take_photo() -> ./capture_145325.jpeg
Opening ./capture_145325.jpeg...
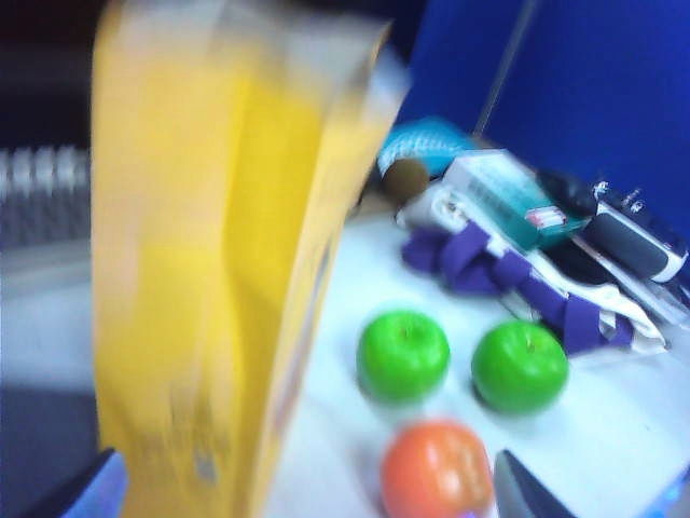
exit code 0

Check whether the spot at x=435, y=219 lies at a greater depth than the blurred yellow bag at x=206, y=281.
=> yep
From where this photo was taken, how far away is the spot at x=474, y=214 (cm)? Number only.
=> 58.9
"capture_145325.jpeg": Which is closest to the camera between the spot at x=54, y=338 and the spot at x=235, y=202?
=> spot at x=235, y=202
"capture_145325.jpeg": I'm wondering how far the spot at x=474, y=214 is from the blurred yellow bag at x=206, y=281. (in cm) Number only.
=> 44.4
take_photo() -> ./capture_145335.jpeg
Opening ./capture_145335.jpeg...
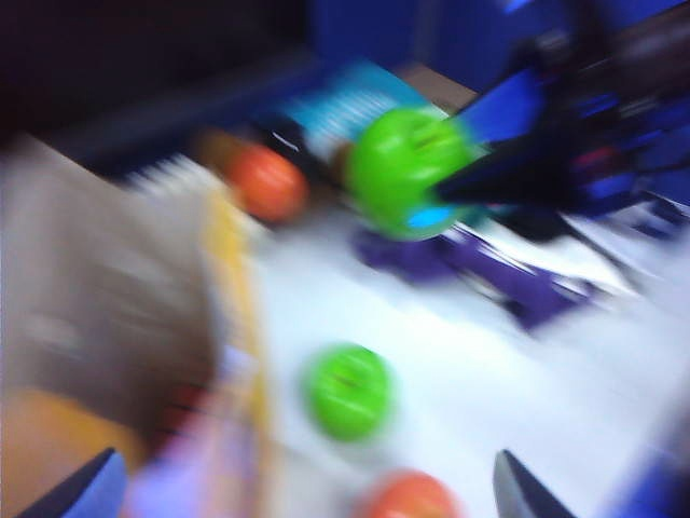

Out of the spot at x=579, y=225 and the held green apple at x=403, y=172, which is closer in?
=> held green apple at x=403, y=172
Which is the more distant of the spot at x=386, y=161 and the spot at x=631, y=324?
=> spot at x=631, y=324
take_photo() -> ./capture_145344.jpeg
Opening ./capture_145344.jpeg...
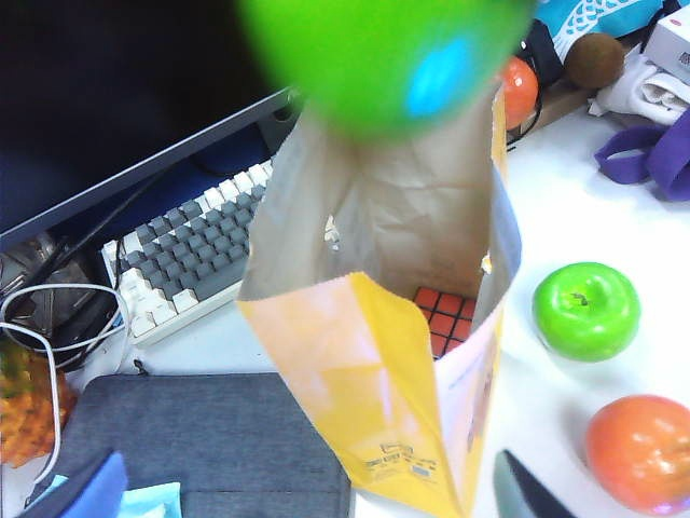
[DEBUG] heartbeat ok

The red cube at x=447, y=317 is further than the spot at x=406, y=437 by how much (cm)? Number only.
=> 14.3
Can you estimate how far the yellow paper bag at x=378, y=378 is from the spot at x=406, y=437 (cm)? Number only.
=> 6.4
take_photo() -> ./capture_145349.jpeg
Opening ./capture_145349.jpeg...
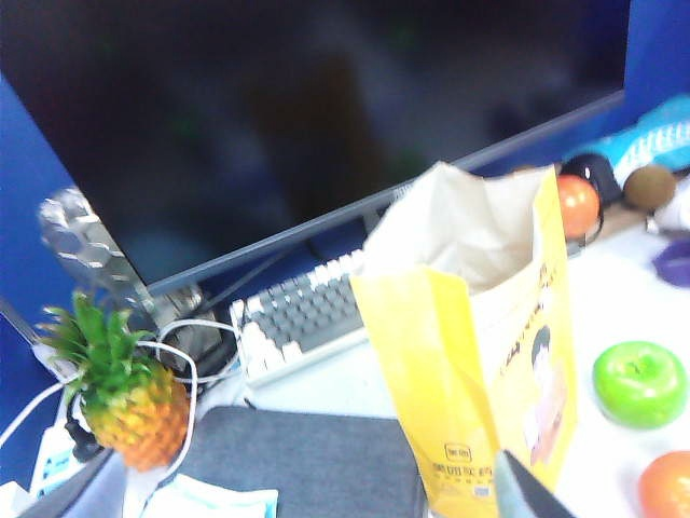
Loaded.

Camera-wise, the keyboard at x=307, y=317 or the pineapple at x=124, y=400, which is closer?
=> pineapple
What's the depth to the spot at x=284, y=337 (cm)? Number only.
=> 63.2
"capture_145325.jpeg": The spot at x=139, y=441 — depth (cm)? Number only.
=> 25.2
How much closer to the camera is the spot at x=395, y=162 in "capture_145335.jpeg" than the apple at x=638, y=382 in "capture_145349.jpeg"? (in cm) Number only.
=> 15.8
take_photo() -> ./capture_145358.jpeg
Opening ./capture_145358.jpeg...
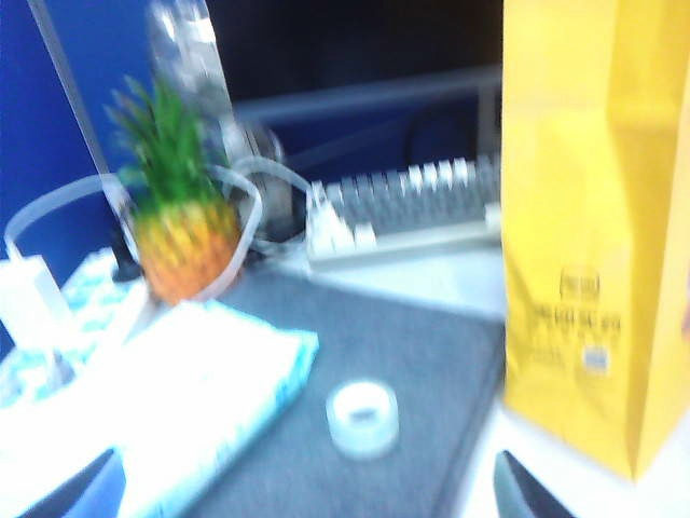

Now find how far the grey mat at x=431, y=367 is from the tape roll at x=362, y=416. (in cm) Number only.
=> 7.3
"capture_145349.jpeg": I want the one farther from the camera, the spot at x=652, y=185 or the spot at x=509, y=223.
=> spot at x=652, y=185
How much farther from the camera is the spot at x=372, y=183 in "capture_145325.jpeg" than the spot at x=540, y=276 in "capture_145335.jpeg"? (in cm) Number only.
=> 13.7
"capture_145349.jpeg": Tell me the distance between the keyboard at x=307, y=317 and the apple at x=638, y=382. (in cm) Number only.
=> 37.8
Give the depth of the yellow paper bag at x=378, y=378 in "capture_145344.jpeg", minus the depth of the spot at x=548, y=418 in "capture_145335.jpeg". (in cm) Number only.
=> -24.4
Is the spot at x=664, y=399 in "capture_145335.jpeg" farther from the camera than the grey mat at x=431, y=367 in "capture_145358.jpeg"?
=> yep
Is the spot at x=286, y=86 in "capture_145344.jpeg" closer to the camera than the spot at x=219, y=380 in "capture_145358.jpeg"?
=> nope
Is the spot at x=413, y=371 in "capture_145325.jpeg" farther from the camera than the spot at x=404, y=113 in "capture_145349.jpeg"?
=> nope
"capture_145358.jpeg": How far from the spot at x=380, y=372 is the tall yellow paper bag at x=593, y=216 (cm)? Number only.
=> 18.8
